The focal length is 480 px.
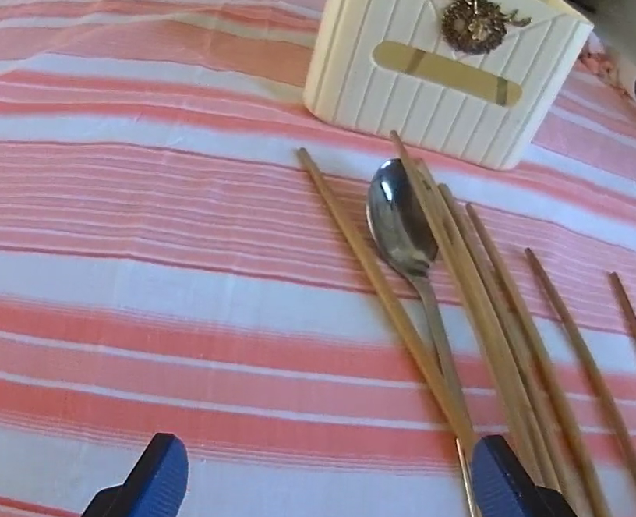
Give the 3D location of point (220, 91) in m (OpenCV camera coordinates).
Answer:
(-0.064, -0.110, 0.299)

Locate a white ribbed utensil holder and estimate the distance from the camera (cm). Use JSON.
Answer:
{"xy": [439, 58], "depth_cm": 26.2}

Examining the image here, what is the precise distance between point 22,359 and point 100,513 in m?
0.102

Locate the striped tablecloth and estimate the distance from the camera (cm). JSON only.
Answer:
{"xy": [58, 284], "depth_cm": 17.6}

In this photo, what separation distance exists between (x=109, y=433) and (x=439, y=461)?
0.117m

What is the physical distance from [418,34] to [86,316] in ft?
0.739

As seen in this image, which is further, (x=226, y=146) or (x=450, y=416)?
(x=226, y=146)

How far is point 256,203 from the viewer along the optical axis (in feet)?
0.763

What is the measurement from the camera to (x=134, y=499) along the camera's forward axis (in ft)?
0.263

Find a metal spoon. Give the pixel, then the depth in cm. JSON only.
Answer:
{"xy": [403, 225], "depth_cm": 22.6}

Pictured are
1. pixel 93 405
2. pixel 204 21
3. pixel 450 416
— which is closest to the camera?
pixel 93 405

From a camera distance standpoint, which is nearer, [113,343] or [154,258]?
[113,343]

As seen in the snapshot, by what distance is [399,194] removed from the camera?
9.10 inches

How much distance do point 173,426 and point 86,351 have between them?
0.044 metres

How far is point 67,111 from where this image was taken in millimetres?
257

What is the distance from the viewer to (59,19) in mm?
358

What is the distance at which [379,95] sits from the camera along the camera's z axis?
28.4 centimetres

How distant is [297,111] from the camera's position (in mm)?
306

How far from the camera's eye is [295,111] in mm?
304

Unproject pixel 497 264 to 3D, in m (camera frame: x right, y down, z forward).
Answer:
(0.093, 0.002, 0.238)
